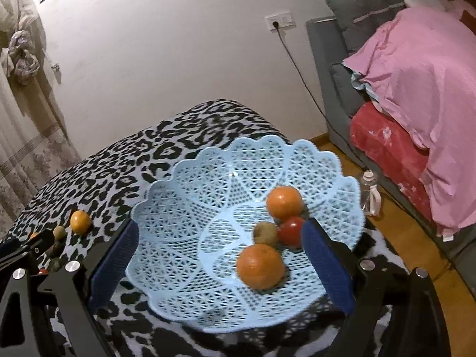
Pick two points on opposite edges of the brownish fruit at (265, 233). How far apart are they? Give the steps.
Real size ≈ 2.3 cm
Edge pixels: (253, 231), (278, 236)
Size in the image = √((278 − 253)² + (236 − 231)²) = 25 px
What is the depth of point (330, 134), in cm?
136.8
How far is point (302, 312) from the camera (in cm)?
12.8
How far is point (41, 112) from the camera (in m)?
1.034
